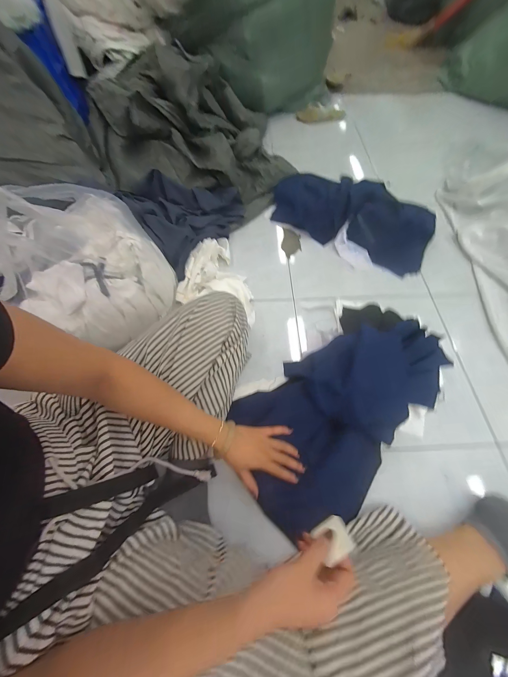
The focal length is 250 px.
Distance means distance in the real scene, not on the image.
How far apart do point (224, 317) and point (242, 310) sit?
60 millimetres

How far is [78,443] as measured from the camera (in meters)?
0.360

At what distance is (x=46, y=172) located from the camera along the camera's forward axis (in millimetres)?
582

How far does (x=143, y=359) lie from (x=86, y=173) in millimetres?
510

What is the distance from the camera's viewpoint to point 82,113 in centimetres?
69.1

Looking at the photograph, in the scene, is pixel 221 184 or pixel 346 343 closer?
pixel 346 343

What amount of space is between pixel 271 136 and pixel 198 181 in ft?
1.837

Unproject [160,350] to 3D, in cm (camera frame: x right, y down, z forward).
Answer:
(-17.2, 2.1, 45.7)

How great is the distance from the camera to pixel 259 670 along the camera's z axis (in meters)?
0.279

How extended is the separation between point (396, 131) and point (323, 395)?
49.94 inches

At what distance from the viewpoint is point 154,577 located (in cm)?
33.9

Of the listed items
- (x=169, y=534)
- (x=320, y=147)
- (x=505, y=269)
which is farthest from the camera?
(x=320, y=147)

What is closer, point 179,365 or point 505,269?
point 179,365

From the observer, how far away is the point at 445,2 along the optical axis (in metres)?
1.568

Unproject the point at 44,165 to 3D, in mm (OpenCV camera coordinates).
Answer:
(-487, -403, 575)

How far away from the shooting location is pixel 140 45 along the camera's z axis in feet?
2.933

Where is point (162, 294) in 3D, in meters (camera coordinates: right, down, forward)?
(-0.231, -0.111, 0.624)

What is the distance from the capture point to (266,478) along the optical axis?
0.476m

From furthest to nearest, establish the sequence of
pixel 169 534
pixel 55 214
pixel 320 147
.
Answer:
pixel 320 147 > pixel 55 214 > pixel 169 534

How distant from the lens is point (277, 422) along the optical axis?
1.629ft

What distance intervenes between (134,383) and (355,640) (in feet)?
1.420

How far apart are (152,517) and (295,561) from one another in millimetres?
236

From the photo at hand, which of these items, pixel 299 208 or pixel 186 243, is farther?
pixel 299 208
